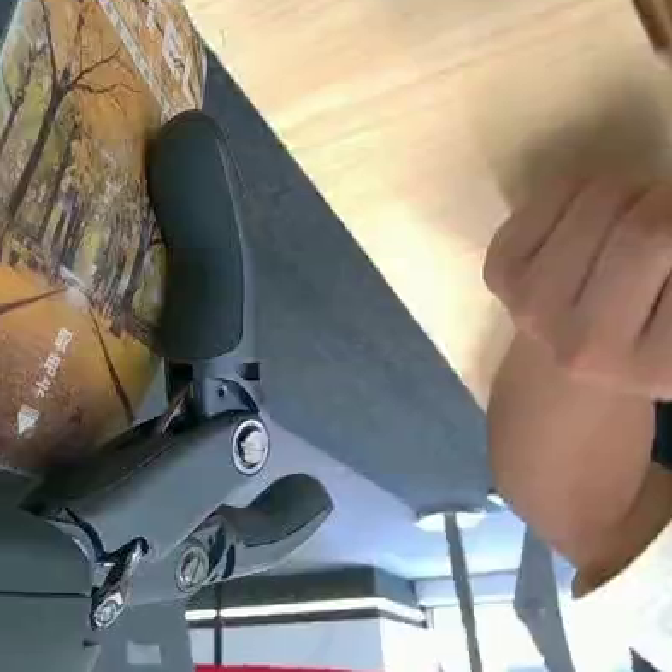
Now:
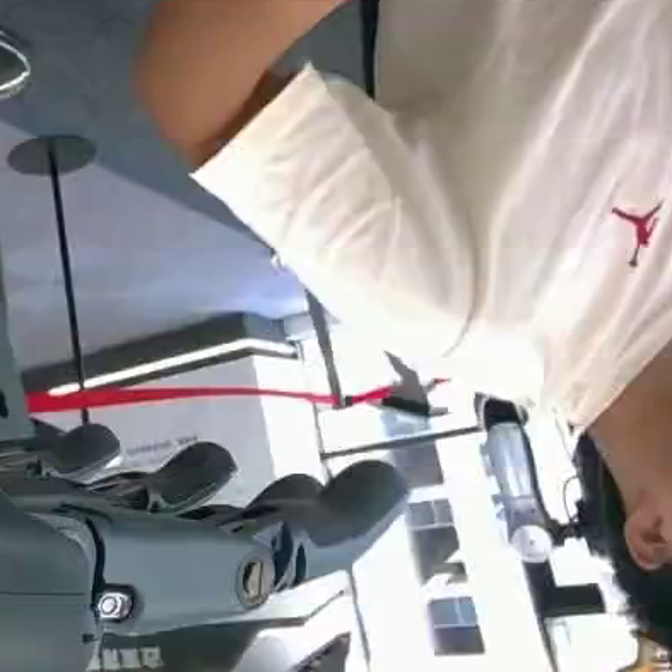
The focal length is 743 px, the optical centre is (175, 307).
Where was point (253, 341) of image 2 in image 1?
[381, 601]
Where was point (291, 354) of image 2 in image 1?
[420, 622]
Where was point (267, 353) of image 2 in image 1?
[394, 617]
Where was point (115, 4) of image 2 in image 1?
[315, 286]
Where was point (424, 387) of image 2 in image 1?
out of view
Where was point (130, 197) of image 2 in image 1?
[286, 446]
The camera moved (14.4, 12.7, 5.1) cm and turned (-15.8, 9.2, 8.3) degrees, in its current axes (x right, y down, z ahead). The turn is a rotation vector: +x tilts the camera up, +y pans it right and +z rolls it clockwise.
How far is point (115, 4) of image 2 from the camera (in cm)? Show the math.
Same point in image 1: (315, 286)
Lens distortion: small
Corrected for the turn = (315, 286) rotated by (15.8, -9.2, -8.3) degrees = (178, 64)
Parallax in x = 178 − 115 = 63 px
Pixels from centre = 178 − 175 = 3 px
Depth = (focal length × move right − pixels from centre × move ahead) ÷ parallax = (743 × 14.4 − 3 × 5.1) ÷ 63 = (10699.2 − 15.3) ÷ 63 = 10683.9 ÷ 63 = 169.6 cm
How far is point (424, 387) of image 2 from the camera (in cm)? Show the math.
Same point in image 1: out of view, so can't triangulate
Depth by eye ≈ 342.0 cm
